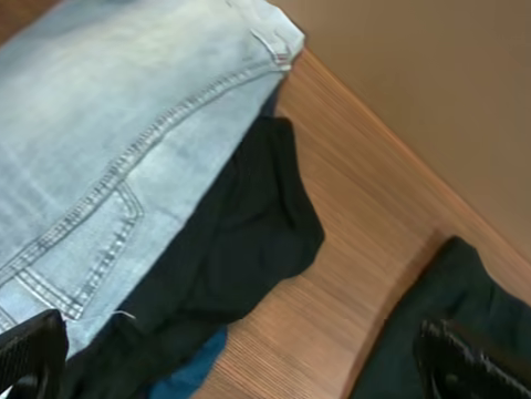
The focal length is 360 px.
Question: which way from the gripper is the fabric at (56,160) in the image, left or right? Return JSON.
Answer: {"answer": "left"}

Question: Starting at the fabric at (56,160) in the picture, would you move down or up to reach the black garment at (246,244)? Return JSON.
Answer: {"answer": "down"}

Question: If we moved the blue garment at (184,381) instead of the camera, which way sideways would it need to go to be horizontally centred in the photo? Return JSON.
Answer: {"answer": "right"}

